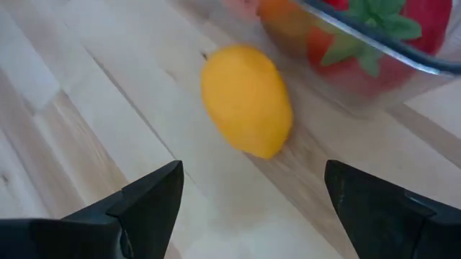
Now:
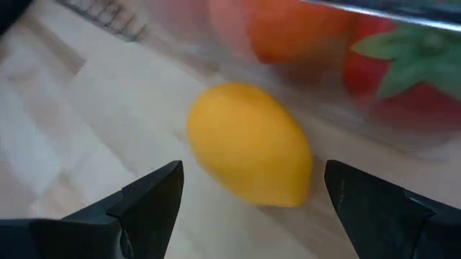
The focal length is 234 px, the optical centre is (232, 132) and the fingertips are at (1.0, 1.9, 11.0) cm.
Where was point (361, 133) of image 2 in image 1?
[323, 96]
